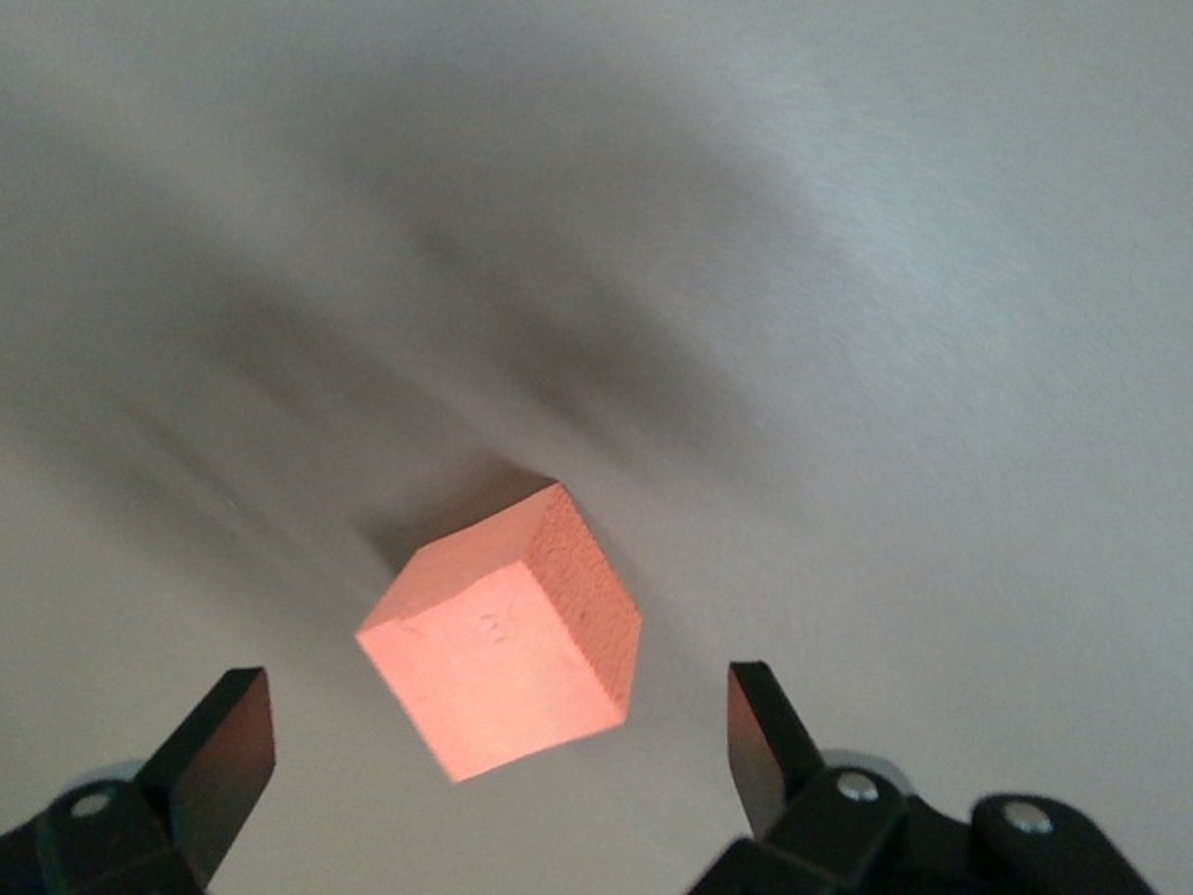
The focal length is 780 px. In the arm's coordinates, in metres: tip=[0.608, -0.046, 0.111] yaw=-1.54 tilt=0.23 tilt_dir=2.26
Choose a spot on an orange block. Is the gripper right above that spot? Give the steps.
Orange block: pixel (500, 637)
Going straight down, the gripper lands at: (583, 492)
Offset right in the image ≈ -0.015 m
Offset up in the image ≈ -0.022 m
Image right, in the arm's axes = (cos(yaw), sin(yaw)) = (cos(-1.54), sin(-1.54)) = (0.031, -1.000)
Image up, in the arm's axes = (-sin(yaw), cos(yaw)) = (1.000, 0.031)
Move = offset right * image right + offset up * image up = -0.015 * (0.031, -1.000) + (-0.022) * (1.000, 0.031) = (-0.022, 0.014) m
Goal = tip + move = (0.608, -0.046) + (-0.022, 0.014) = (0.586, -0.032) m
Length of the move = sqrt((-0.022)^2 + 0.014^2) = 0.026 m
Lined up (within 0.02 m)? 0.026 >= 0.02, so no
